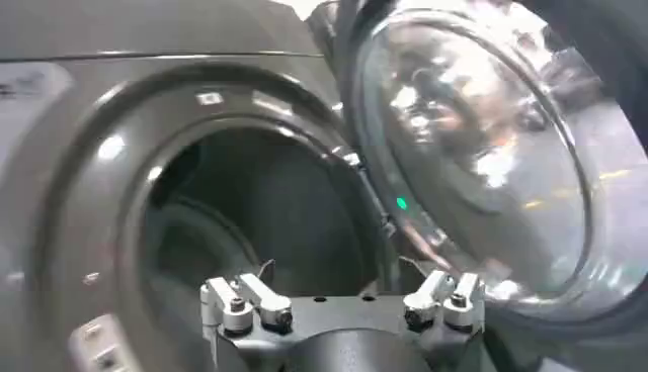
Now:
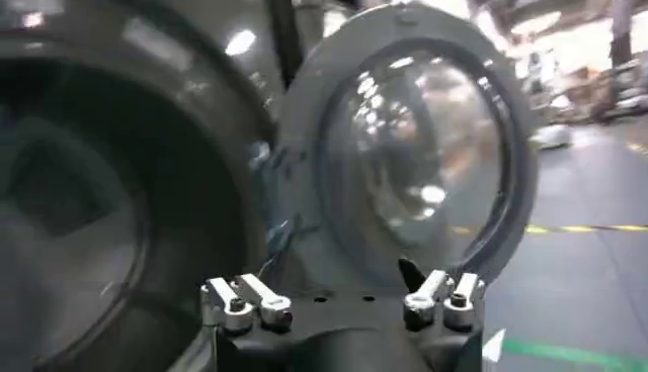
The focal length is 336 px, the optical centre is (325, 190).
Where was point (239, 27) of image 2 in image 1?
[310, 79]
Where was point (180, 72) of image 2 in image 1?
[289, 119]
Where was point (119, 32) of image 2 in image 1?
[251, 105]
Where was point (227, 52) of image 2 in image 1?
[313, 96]
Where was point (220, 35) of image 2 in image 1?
[305, 86]
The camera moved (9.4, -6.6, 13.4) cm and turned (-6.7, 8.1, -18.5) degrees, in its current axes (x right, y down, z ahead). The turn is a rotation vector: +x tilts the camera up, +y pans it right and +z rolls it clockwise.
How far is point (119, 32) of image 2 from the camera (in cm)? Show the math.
Match in image 1: (251, 105)
Lens distortion: small
With the camera's turn undone = (251, 105) rotated by (6.7, -8.1, 18.5) degrees = (236, 29)
Disparity in x = 236 − 119 = 117 px
Pixels from centre = 236 − 325 = -89 px
Depth = (focal length × move right − pixels from centre × move ahead) ÷ disparity = (336 × 9.4 − (-89) × 13.4) ÷ 117 = (3158.4 − (-1192.6)) ÷ 117 = 4351 ÷ 117 = 37.2 cm
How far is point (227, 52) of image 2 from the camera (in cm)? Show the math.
Match in image 1: (313, 96)
Lens distortion: small
With the camera's turn undone = (313, 96) rotated by (6.7, -8.1, 18.5) degrees = (303, 45)
Disparity in x = 303 − 227 = 76 px
Pixels from centre = 303 − 325 = -22 px
Depth = (focal length × move right − pixels from centre × move ahead) ÷ disparity = (336 × 9.4 − (-22) × 13.4) ÷ 76 = (3158.4 − (-294.8)) ÷ 76 = 3453.2 ÷ 76 = 45.4 cm
